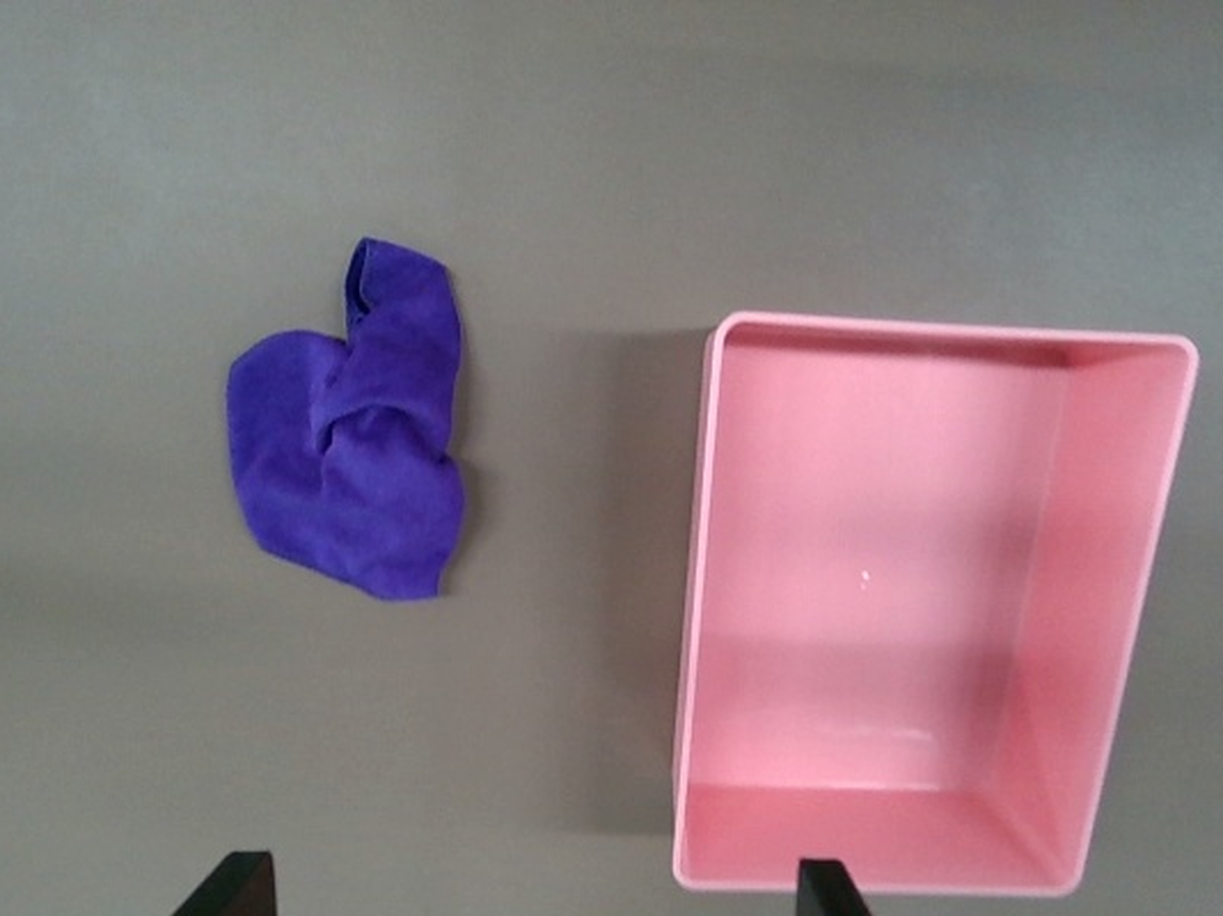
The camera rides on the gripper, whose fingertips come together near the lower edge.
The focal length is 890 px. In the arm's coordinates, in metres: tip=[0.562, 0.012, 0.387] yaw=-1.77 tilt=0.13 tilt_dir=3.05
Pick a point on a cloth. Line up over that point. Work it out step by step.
Cloth: at (346, 479)
Going straight down, the gripper lands at: (569, 492)
Error right in the picture ≈ -0.126 m
Error up in the picture ≈ 0.017 m
Picture right, in the arm's axes = (cos(yaw), sin(yaw)) = (cos(-1.77), sin(-1.77)) = (-0.198, -0.980)
Picture up, in the arm's axes = (-sin(yaw), cos(yaw)) = (0.980, -0.198)
Move = error right × picture right + error up × picture up = -0.126 × (-0.198, -0.980) + 0.017 × (0.980, -0.198) = (0.042, 0.120) m
Goal = tip + move = (0.562, 0.012) + (0.042, 0.120) = (0.604, 0.132) m
Distance to move = √(0.042² + 0.120²) = 0.127 m
Already lined up (within 0.02 m)? 0.127 ≥ 0.02, so no
